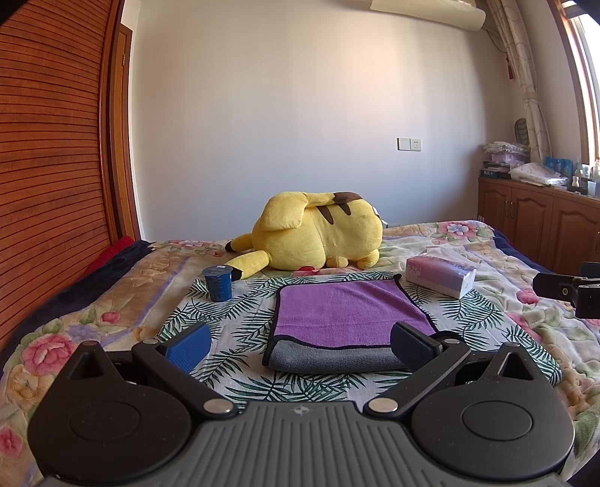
What distance is the spot at (477, 362) from the camera at (cm)?
The depth is 7.9cm.
Is the camera more than 100cm away from the spot at (325, 205)? Yes or no?
no
checking depth order, the spot at (388, 310) or the spot at (390, 74) nearer the camera?
Going with the spot at (388, 310).
Estimate the camera's range to the spot at (268, 208). (in cm)
Maybe 76.4cm.
